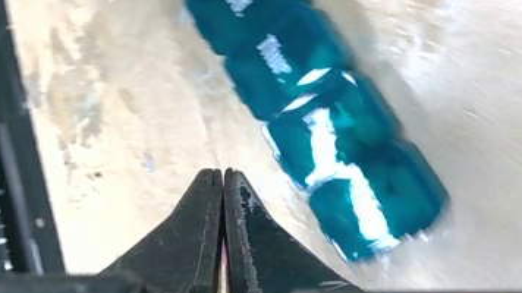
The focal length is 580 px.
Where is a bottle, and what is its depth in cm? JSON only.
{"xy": [368, 180], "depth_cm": 18.9}
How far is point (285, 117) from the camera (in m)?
0.203
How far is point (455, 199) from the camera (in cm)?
19.7
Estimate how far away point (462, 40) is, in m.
0.191
